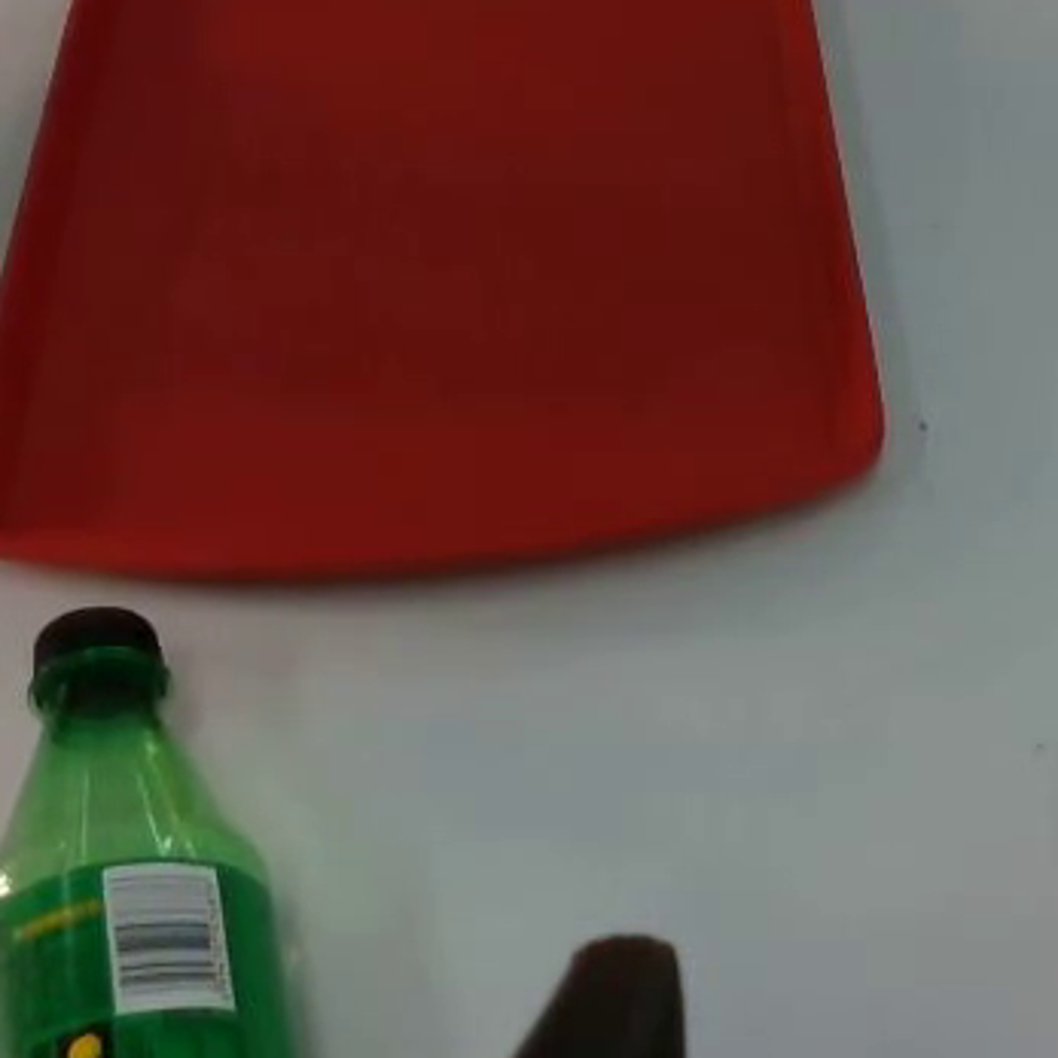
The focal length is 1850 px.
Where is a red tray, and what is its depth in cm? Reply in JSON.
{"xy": [434, 254], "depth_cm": 58.6}
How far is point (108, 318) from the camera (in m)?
0.572
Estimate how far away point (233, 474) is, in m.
0.527
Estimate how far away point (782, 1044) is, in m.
0.412
